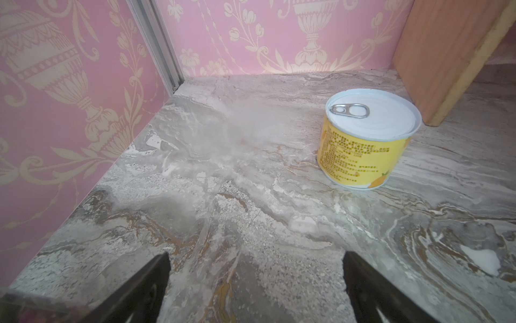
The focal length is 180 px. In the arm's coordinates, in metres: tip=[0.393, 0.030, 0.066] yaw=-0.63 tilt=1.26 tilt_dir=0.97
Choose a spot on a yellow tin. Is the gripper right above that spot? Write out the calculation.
Yellow tin: at (368, 139)
Spot straight below the gripper: (262, 288)
Gap right in the picture ≈ 0.090 m
Gap up in the picture ≈ 0.079 m
Picture right, in the arm's axes = (cos(yaw), sin(yaw)) = (cos(-0.63), sin(-0.63)) = (0.808, -0.589)
Picture up, in the arm's axes = (-sin(yaw), cos(yaw)) = (0.589, 0.808)
Move = gap right · picture right + gap up · picture up = 0.090 · (0.808, -0.589) + 0.079 · (0.589, 0.808) = (0.119, 0.011) m
New position = tip + move = (0.393, 0.030) + (0.119, 0.011) = (0.512, 0.041) m
Length of the move = √(0.119² + 0.011²) = 0.120 m
Lined up (within 0.02 m)? 0.120 ≥ 0.02, so no
